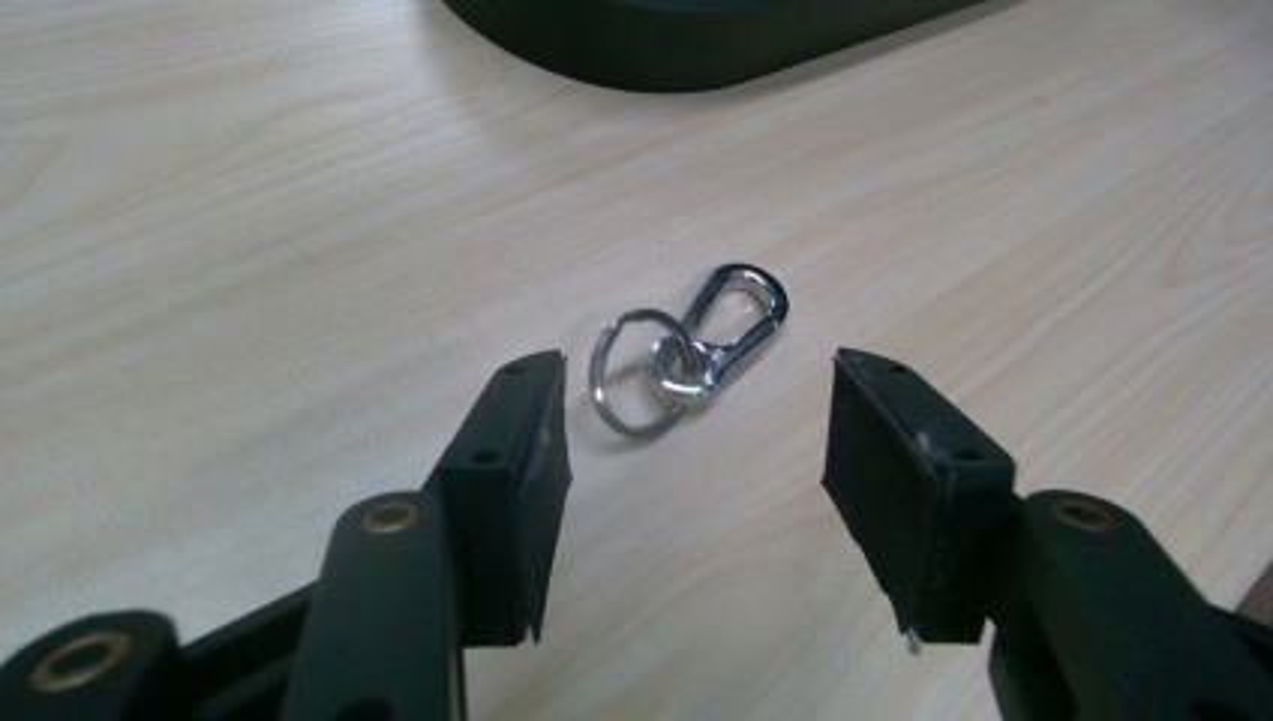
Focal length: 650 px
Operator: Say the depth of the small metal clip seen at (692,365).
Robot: approximately 16.0 cm
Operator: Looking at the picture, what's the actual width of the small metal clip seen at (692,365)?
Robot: approximately 2.3 cm
